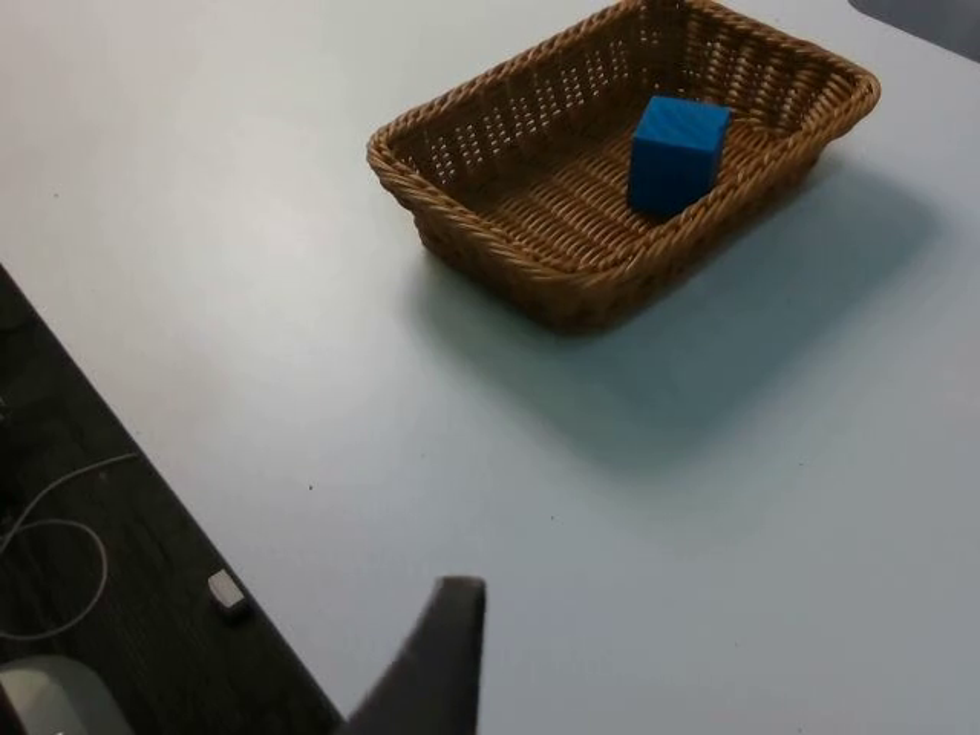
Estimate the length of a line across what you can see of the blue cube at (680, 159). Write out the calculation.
Actual size: about 5.2 cm
Edge pixels: (632, 149), (718, 167)
Size in pixels = sqrt((718 - 632)^2 + (167 - 149)^2) = 88 px
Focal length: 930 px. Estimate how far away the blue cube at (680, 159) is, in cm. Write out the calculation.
Depth = focal length * actual size / size in pixels = 930 * 5.2 / 88 = 55.0 cm
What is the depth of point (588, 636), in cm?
41.3
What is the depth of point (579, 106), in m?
0.665
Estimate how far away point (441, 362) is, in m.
0.528
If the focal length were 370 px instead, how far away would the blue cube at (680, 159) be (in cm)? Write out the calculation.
Depth = focal length * actual size / size in pixels = 370 * 5.2 / 88 = 21.9 cm
